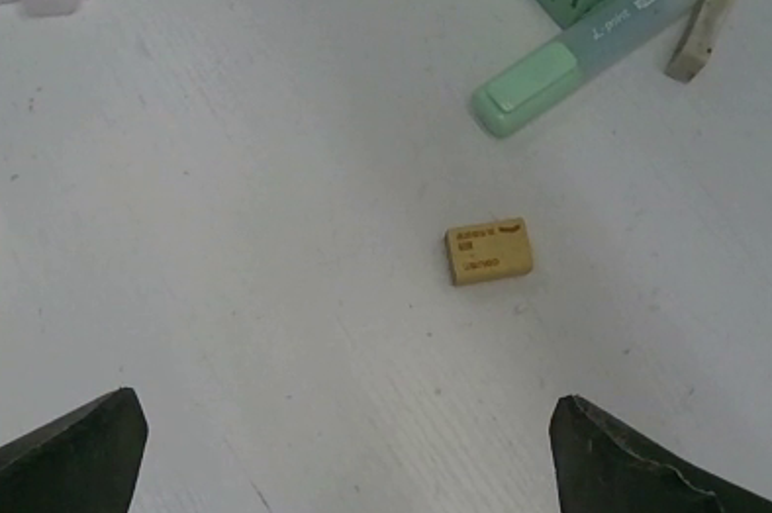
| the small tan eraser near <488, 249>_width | 0.9 inches |
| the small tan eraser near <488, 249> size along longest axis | 1.3 inches |
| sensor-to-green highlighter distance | 13.1 inches |
